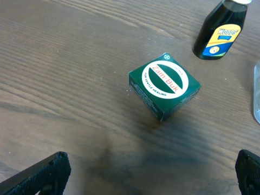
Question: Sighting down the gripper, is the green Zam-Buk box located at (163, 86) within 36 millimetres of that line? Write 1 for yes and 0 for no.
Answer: 1

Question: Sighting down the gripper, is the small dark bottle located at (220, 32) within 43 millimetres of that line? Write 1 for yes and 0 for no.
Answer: 0

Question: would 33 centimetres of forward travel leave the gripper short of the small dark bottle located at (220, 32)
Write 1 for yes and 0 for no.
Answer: 0

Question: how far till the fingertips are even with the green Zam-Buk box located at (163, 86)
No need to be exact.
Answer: about 12 centimetres

